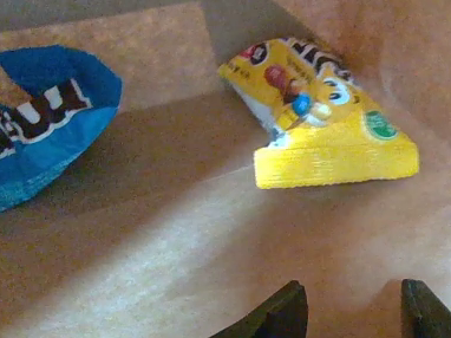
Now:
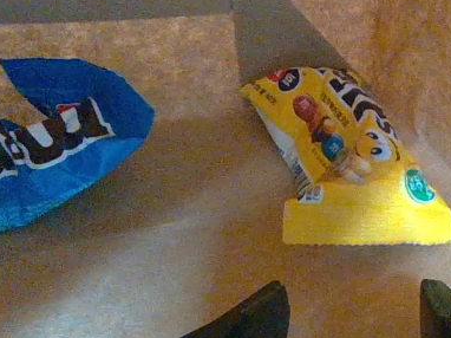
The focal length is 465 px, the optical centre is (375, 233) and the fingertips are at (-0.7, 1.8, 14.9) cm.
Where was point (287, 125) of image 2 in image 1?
[262, 96]
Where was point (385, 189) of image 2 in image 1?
[346, 129]
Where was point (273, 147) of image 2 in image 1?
[252, 118]
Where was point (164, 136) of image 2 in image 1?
[152, 119]
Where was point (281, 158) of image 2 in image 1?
[260, 126]
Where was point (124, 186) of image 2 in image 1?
[119, 163]
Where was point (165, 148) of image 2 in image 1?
[154, 129]
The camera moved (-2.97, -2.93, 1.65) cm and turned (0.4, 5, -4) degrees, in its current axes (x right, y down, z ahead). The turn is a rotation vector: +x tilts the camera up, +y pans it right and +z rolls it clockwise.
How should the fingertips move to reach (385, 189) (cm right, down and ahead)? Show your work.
Match in image 1: (346, 129)
Lens distortion: small
Without the rotation = (346, 129) rotated by (-0.4, -5, 4) degrees = (312, 128)
Parallax in x = 312 − 385 = -73 px
Pixels from centre = 312 − 375 = -63 px
Depth = (focal length × move right − pixels from centre × move ahead) / parallax = (465 × (-2.97) − (-63) × 1.65) / (-73) = (-1381.05 − (-103.95)) / (-73) = -1277.1 / (-73) = 17.5 cm
Right of the camera = (x − centre x) × depth / focal length = (385 − 375) × 17.5 / 465 = 0.4 cm
Down from the camera = (y − centre y) × depth / focal length = (189 − 233) × 17.5 / 465 = -1.7 cm
Offset = (right, down, depth) − fingertips = (0.4, -1.7, 17.5) − (-0.7, 1.8, 14.9) = (1.1, -3.5, 2.6) cm
Between the fingers? no
